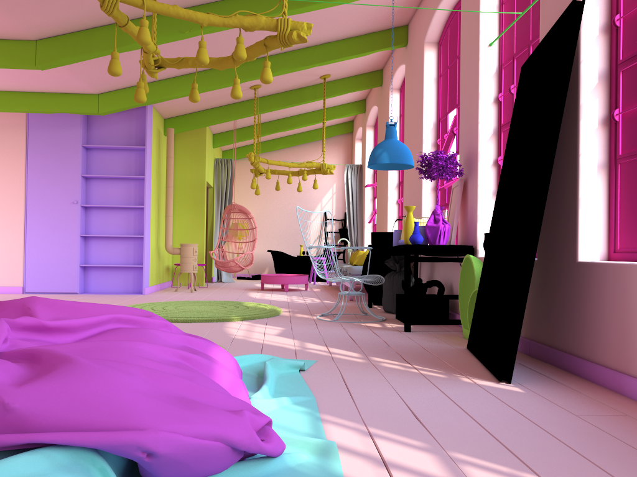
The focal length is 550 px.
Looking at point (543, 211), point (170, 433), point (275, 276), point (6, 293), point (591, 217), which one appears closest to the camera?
point (170, 433)

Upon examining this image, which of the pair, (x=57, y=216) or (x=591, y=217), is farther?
(x=57, y=216)

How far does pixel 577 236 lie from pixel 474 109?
2.27 metres

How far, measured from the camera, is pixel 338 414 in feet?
8.24

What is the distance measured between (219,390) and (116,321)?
2.27ft

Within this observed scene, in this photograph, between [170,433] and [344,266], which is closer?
[170,433]

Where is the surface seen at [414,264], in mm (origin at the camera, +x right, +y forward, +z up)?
(1262, 7245, -264)

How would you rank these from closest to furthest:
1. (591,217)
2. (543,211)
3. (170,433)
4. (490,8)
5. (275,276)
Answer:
(170,433)
(543,211)
(591,217)
(490,8)
(275,276)

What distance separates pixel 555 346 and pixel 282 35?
292 centimetres

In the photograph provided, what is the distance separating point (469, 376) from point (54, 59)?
5.29m

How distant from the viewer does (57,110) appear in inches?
308

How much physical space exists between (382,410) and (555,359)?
165 centimetres

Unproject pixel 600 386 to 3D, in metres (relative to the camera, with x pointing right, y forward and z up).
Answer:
(1.60, 3.12, -0.80)

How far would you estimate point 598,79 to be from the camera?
3461mm

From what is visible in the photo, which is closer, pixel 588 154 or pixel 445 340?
pixel 588 154

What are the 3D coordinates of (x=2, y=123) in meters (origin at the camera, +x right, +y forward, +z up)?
(-4.89, 8.55, 1.89)

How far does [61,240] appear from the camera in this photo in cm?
857

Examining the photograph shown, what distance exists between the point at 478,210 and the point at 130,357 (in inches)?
158

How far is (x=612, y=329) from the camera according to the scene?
307 centimetres

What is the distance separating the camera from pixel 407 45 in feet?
27.0

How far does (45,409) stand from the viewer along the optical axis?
55.1 inches

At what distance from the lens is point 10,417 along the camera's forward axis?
1365 mm

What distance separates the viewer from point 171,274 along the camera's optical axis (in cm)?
1082
